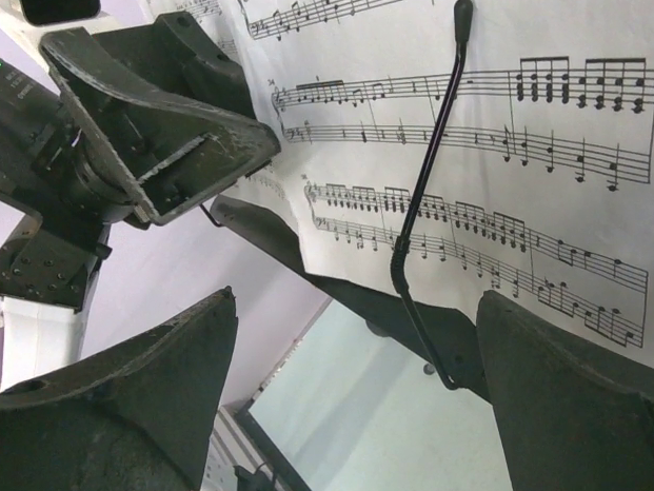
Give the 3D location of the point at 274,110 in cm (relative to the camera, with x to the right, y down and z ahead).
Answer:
(-2.6, -6.9, 23.3)

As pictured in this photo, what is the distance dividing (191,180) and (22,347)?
23.4cm

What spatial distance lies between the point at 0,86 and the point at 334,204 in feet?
0.667

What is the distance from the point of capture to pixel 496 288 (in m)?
0.174

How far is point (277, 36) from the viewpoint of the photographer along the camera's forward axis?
20.8cm

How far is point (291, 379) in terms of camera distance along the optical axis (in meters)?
0.916

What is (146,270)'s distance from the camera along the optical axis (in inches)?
33.26

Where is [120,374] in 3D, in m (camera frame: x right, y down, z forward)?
(-0.036, 0.022, 0.081)

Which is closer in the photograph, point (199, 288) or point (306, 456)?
point (306, 456)

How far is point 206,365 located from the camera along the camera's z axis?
0.118m

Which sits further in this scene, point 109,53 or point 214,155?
point 109,53

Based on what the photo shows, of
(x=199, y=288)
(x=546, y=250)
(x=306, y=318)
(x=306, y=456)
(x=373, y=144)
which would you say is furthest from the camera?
(x=306, y=318)

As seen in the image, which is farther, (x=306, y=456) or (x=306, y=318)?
(x=306, y=318)

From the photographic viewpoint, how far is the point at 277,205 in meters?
0.355

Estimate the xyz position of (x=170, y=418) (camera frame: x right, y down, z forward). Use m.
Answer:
(-0.032, 0.036, 0.097)

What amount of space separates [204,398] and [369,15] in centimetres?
14.0

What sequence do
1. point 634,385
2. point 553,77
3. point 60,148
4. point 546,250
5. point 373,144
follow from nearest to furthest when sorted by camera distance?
point 634,385, point 553,77, point 546,250, point 373,144, point 60,148

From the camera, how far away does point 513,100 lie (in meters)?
0.130

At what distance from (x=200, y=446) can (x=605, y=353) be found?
9.6cm

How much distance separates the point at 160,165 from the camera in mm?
227

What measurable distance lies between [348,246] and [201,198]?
7.8 centimetres

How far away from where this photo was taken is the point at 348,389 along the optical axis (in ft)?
2.675

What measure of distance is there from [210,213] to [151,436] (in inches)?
13.85
